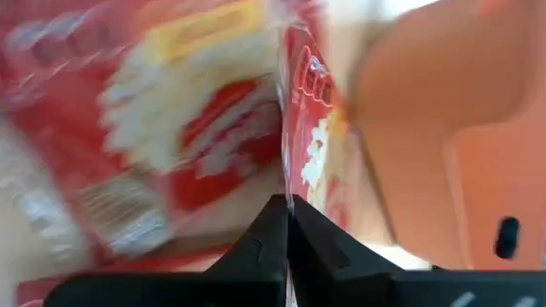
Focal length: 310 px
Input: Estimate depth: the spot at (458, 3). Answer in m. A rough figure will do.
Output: Approximately 0.21 m.
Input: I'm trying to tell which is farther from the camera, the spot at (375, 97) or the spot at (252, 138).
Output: The spot at (375, 97).
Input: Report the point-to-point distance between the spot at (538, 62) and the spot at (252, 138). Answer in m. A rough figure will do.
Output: Approximately 0.15 m.
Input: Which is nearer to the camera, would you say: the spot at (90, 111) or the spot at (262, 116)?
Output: The spot at (90, 111).
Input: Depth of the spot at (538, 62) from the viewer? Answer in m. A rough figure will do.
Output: Approximately 0.16 m.
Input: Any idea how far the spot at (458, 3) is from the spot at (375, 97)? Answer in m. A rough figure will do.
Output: Approximately 0.08 m.
